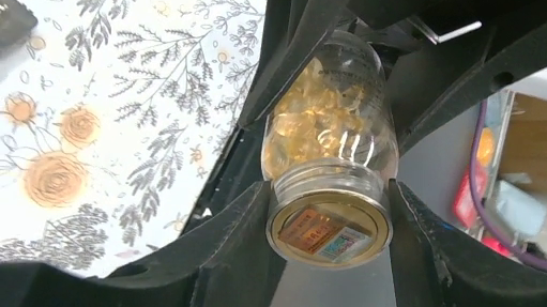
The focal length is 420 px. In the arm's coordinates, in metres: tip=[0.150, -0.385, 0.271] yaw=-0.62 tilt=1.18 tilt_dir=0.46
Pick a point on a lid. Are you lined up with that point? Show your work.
Lid: pixel (332, 229)
Spot straight below the gripper: (86, 179)
Gap right in the image: about -0.016 m (as if seen from straight overhead; perspective puts the point's pixel right of the landing spot)
Gap up in the image: about -0.010 m
Image right, in the arm's axes = (cos(yaw), sin(yaw)) = (cos(-0.62), sin(-0.62)) = (0.814, -0.581)
Image up, in the arm's axes = (-sin(yaw), cos(yaw)) = (0.581, 0.814)
Move = gap right * image right + gap up * image up = -0.016 * (0.814, -0.581) + (-0.010) * (0.581, 0.814) = (-0.019, 0.001) m
Goal = tip + move = (0.150, -0.385) + (-0.019, 0.001) = (0.131, -0.384) m
Distance to move = sqrt((-0.019)^2 + 0.001^2) = 0.019 m
Lined up (within 0.02 m)? 0.019 < 0.02, so yes
